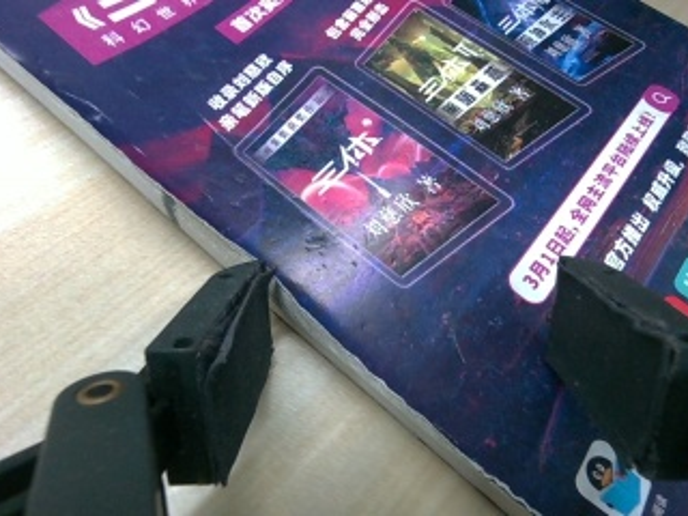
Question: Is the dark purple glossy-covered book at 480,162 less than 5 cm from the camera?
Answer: No.

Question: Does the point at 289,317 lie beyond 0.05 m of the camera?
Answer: Yes.

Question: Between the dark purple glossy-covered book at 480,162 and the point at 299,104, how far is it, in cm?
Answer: roughly 5 cm

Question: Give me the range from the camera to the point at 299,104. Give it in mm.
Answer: The point at 299,104 sits about 117 mm away.

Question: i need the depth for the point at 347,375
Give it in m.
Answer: 0.10 m from the camera.

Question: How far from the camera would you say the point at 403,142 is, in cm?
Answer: Roughly 11 cm.

